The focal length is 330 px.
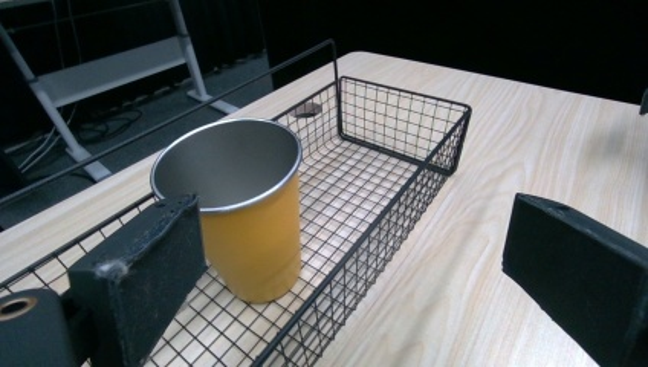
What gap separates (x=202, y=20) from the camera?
87.77 inches

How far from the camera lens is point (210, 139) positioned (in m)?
0.220

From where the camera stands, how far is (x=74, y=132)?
1.859 m

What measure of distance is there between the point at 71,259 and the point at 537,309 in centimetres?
37.6

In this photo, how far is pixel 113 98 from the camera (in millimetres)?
2066

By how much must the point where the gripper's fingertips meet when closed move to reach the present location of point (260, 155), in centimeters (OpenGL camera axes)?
(-5.4, 2.6, -12.1)

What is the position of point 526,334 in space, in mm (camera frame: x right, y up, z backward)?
(135, -100, -216)

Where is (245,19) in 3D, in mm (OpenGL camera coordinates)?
(-573, 1217, -2451)

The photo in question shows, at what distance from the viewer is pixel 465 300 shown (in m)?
0.237

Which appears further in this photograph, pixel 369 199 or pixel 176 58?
pixel 176 58

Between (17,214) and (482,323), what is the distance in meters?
1.753

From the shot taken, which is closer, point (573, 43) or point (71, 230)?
point (71, 230)

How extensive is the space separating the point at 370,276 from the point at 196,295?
0.134 meters

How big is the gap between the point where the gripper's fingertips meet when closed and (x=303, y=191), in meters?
0.227

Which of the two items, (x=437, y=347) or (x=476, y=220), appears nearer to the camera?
(x=437, y=347)

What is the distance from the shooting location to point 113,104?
2.076 metres

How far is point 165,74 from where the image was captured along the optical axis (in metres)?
2.235

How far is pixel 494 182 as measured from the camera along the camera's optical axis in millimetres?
332

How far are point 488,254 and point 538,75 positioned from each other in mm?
757

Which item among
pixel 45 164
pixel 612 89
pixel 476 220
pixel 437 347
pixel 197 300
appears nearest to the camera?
pixel 437 347

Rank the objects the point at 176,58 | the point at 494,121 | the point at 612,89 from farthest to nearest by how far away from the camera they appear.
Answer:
the point at 176,58 → the point at 612,89 → the point at 494,121

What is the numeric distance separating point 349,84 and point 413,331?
0.405 meters

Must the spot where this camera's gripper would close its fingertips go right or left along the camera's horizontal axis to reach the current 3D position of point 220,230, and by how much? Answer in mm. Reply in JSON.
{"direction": "left", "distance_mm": 63}

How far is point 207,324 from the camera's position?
0.763ft

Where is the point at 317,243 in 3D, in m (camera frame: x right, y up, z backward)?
(-0.004, -0.053, -0.284)

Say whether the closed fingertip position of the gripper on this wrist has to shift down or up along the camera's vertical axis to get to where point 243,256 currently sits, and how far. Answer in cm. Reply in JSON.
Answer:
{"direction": "down", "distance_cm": 3.5}

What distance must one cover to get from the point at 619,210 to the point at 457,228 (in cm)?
14.9
